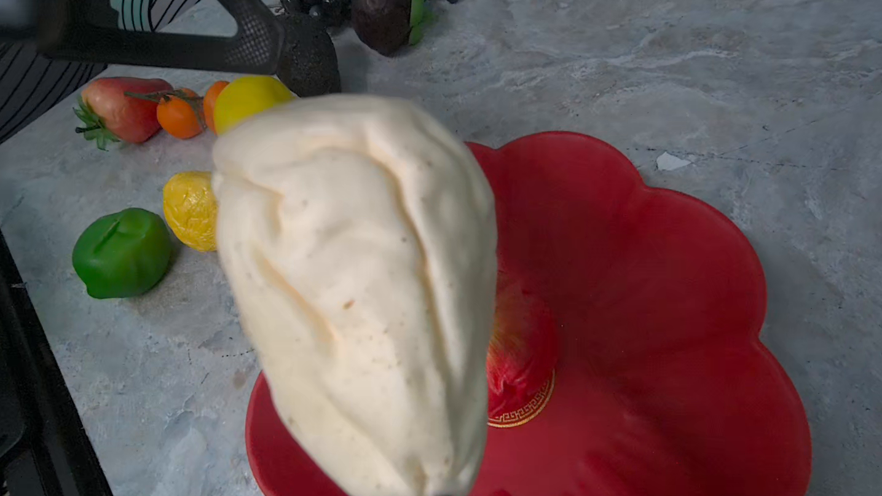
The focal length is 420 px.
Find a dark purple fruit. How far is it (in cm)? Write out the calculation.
Pixel: (383, 7)
Edges: (351, 9), (410, 11)
Span in the image = sqrt((410 - 351)^2 + (11 - 9)^2) = 59 px
True span: about 5.1 cm
Distance = focal length * true span / span in the image = 420 * 5.1 / 59 = 36.3 cm
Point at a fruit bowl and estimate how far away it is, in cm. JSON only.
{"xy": [670, 338], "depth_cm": 21.6}
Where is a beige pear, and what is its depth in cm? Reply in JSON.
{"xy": [356, 307], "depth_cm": 7.5}
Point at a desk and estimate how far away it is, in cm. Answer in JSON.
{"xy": [734, 51], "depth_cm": 31.9}
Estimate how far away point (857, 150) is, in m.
0.266
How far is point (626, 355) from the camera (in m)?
0.231
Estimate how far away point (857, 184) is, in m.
0.256
